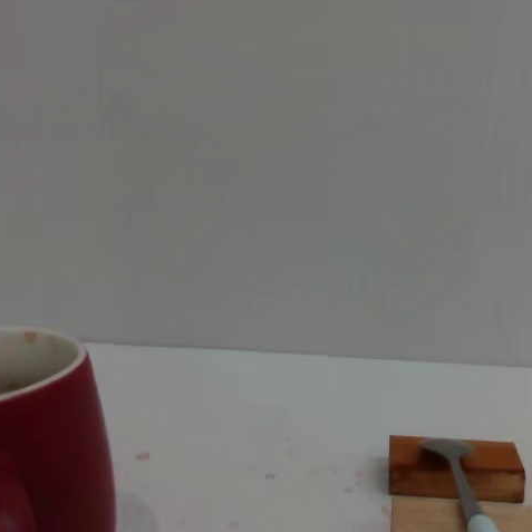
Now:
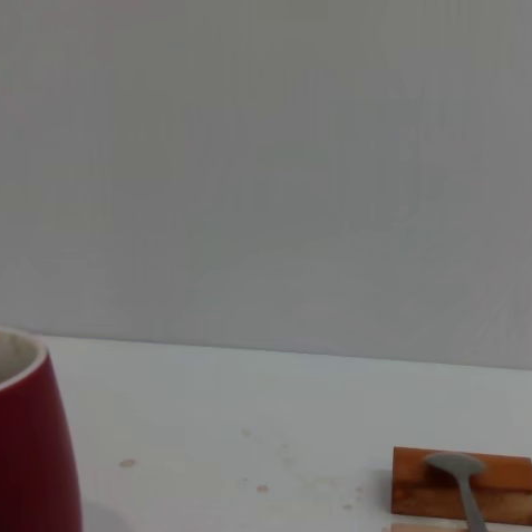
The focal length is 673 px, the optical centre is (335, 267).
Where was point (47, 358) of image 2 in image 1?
[86, 356]
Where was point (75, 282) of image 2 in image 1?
[79, 289]
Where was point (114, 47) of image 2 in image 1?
[118, 66]
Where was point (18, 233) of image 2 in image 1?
[24, 243]
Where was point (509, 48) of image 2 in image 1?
[488, 67]
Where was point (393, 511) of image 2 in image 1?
[390, 492]
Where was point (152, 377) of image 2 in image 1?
[157, 377]
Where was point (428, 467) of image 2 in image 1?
[422, 451]
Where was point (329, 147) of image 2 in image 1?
[322, 159]
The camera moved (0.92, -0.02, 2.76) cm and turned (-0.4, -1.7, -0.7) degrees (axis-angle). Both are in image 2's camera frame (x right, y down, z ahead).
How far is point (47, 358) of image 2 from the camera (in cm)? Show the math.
Match in image 1: (86, 356)
Lens distortion: small
With the camera's turn undone = (86, 356) rotated by (0.4, 1.7, 0.7) degrees = (108, 347)
Shift in x = 108 - 47 = 61 px
Pixels from centre = 108 - 335 = -227 px
Depth = (focal length × move right - pixels from centre × move ahead) / shift = (673 × 0.92 - (-227) × 2.76) / 61 = (619.16 - (-626.52)) / 61 = 1245.68 / 61 = 20.4 cm
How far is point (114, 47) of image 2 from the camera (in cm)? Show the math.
Match in image 1: (118, 66)
Lens distortion: small
With the camera's turn undone = (118, 66) rotated by (0.4, 1.7, 0.7) degrees = (142, 60)
Shift in x = 142 - 114 = 28 px
Pixels from centre = 142 - 335 = -193 px
Depth = (focal length × move right - pixels from centre × move ahead) / shift = (673 × 0.92 - (-193) × 2.76) / 28 = (619.16 - (-532.68)) / 28 = 1151.84 / 28 = 41.1 cm
